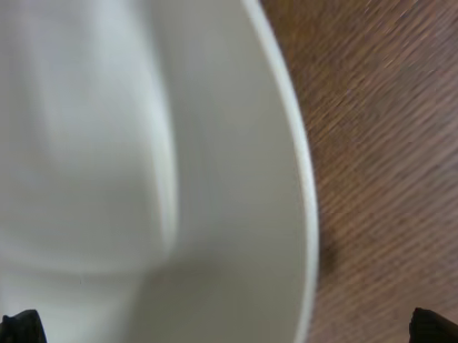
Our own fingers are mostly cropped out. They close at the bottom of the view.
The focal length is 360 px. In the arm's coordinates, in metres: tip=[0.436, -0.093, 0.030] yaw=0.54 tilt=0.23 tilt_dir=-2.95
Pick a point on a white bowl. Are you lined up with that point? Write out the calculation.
White bowl: pixel (90, 178)
Spot straight below the gripper: (239, 266)
Offset right in the picture ≈ -0.054 m
Offset up in the picture ≈ 0.028 m
Picture right, in the arm's axes = (cos(yaw), sin(yaw)) = (cos(0.54), sin(0.54)) = (0.858, 0.514)
Picture up, in the arm's axes = (-sin(yaw), cos(yaw)) = (-0.514, 0.858)
Move = offset right × picture right + offset up × picture up = -0.054 × (0.858, 0.514) + 0.028 × (-0.514, 0.858) = (-0.061, -0.004) m
Goal = tip + move = (0.436, -0.093) + (-0.061, -0.004) = (0.375, -0.097) m
Length of the move = √((-0.061)² + (-0.004)²) = 0.061 m
Lined up (within 0.02 m)? 0.061 ≥ 0.02, so no
